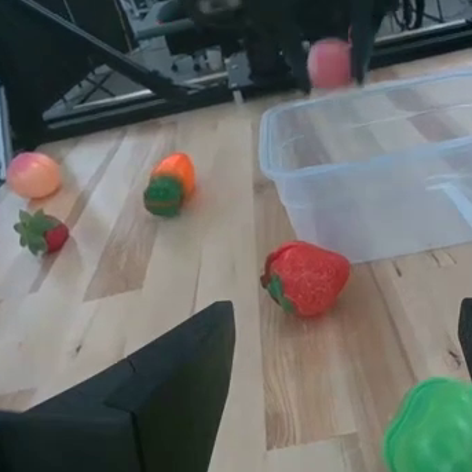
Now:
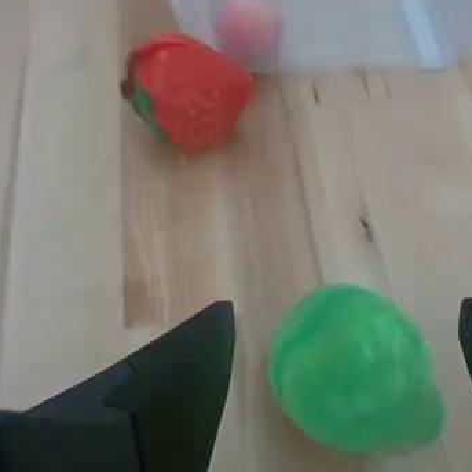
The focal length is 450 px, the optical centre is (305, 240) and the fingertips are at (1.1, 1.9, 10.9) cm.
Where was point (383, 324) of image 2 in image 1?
[470, 401]
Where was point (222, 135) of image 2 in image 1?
[331, 301]
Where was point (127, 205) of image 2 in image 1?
[266, 362]
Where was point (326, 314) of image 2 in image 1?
[421, 401]
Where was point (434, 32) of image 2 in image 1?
out of view
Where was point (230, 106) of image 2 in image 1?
[335, 279]
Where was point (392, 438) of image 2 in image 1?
out of view
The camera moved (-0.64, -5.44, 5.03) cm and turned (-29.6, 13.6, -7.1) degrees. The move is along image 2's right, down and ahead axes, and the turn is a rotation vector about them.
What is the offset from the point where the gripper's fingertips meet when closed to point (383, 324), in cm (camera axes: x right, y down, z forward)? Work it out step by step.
Same point in image 1: (470, 401)
Lens distortion: small
Corrected for the turn = (470, 401) rotated by (29.6, -13.6, 7.1) degrees = (345, 170)
Disparity in y = 170 - 324 = -154 px
Pixels from centre = 170 - 240 = -70 px
Depth = (focal length * move down - pixels from centre * move ahead) / disparity = (450 * (-5.44) - (-70) * 5.03) / (-154) = (-2448 - (-352.1)) / (-154) = -2095.9 / (-154) = 13.6 cm
Right of the camera = (x - centre x) * depth / focal length = (383 - 305) * 13.6 / 450 = 2.4 cm
Down from the camera = (y - centre y) * depth / focal length = (324 - 240) * 13.6 / 450 = 2.5 cm
From the fingertips = (right, down, depth) - fingertips = (2.4, 2.5, 13.6) - (1.1, 1.9, 10.9) = (1.3, 0.6, 2.7) cm
Between the fingers? no
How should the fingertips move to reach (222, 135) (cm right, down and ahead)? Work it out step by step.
Same point in image 1: (331, 301)
Lens distortion: small
Corrected for the turn = (331, 301) rotated by (29.6, -13.6, 7.1) degrees = (226, 54)
Disparity in y = 54 - 135 = -81 px
Pixels from centre = 54 - 240 = -186 px
Depth = (focal length * move down - pixels from centre * move ahead) / disparity = (450 * (-5.44) - (-186) * 5.03) / (-81) = (-2448 - (-935.58)) / (-81) = -1512.42 / (-81) = 18.7 cm
Right of the camera = (x - centre x) * depth / focal length = (222 - 305) * 18.7 / 450 = -3.4 cm
Down from the camera = (y - centre y) * depth / focal length = (135 - 240) * 18.7 / 450 = -4.4 cm
From the fingertips = (right, down, depth) - fingertips = (-3.4, -4.4, 18.7) - (1.1, 1.9, 10.9) = (-4.5, -6.3, 7.8) cm
Between the fingers? no
